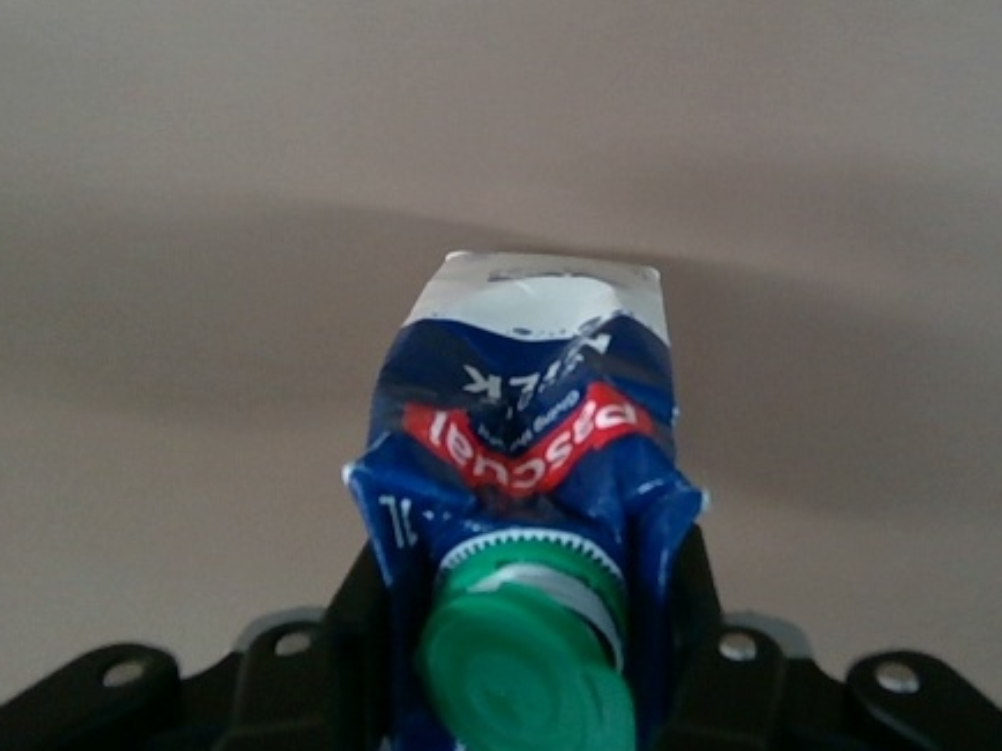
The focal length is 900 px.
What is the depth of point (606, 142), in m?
0.364
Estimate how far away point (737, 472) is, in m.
0.401
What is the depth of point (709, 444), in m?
0.398
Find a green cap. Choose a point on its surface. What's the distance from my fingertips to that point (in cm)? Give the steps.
Where the fingertips would meet: pixel (545, 574), depth ≈ 16.4 cm
Green cap: pixel (522, 638), depth ≈ 12.4 cm
Forward = object depth − fingertip depth = 12.4 − 16.4 = -4.0 cm
Right of the fingertips ≈ 0.0 cm
Down from the fingertips ≈ -0.6 cm
Straight-line distance = √(forward² + right² + down²) = √((-4.0)² + 0.0² + (-0.6)²) = 4.0 cm
